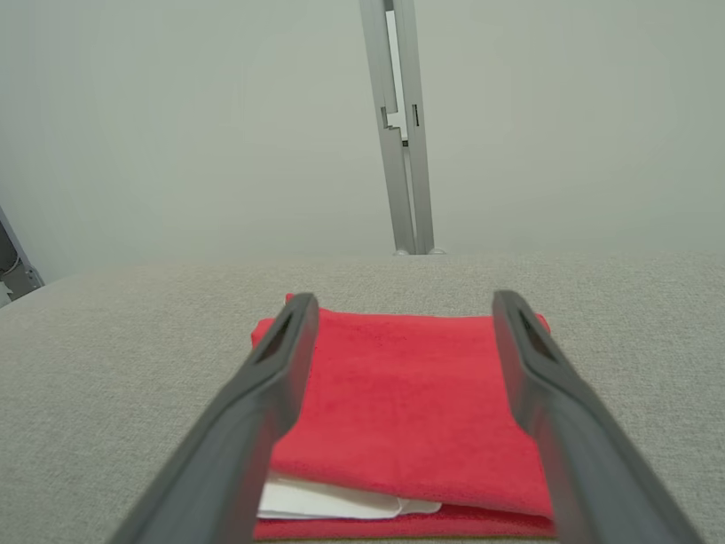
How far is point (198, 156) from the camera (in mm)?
891

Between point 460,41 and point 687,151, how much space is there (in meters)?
0.387

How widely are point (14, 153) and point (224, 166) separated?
0.546 m

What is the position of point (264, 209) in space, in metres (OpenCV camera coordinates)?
(-0.197, -0.127, 0.906)

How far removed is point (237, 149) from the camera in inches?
33.78

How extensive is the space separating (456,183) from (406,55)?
0.224 m

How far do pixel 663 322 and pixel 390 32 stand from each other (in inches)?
23.17

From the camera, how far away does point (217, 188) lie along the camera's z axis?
0.913 meters

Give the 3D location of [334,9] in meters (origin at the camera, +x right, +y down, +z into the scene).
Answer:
(-0.043, -0.417, 0.692)

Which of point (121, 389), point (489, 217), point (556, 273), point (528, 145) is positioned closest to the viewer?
point (121, 389)

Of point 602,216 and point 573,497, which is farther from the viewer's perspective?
point 602,216

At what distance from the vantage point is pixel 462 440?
22.1 cm

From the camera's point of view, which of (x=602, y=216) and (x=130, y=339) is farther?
(x=602, y=216)

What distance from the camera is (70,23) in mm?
832

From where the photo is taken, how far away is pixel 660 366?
282mm

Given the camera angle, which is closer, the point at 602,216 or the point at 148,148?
the point at 602,216

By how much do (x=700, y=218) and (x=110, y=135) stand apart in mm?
1115

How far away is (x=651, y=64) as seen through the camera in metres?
0.595

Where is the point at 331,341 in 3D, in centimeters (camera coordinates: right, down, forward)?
(-2.1, 4.9, 31.1)

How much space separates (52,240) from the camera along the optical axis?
44.28 inches

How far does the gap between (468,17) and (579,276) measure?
454mm

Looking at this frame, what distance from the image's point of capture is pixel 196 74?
0.809 m

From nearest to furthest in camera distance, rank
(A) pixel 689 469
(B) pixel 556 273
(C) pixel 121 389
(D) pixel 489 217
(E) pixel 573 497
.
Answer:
(E) pixel 573 497 → (A) pixel 689 469 → (C) pixel 121 389 → (B) pixel 556 273 → (D) pixel 489 217
